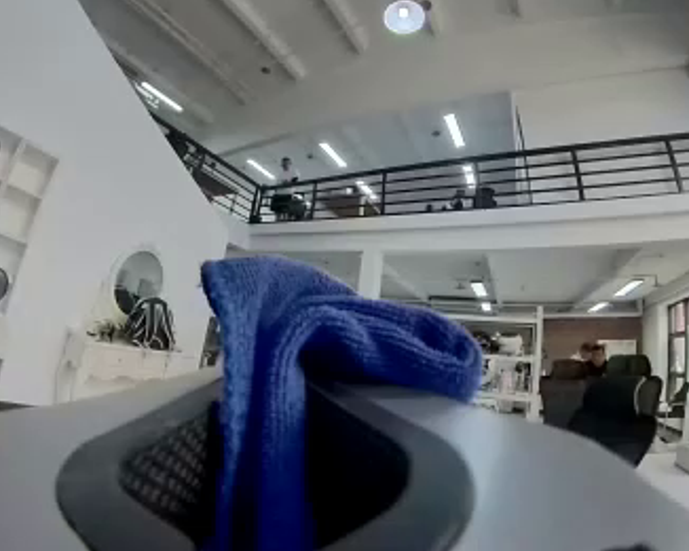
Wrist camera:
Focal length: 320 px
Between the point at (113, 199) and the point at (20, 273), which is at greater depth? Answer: The point at (113, 199).
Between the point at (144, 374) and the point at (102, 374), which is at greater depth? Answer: The point at (144, 374).
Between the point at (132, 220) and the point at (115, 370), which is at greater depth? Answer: The point at (132, 220).
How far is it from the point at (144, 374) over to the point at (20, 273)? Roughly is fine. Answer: 3 feet.
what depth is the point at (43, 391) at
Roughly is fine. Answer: 5 feet.
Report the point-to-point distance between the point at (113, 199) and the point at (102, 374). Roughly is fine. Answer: 4 feet.
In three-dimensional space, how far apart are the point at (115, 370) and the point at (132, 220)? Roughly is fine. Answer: 3 feet.
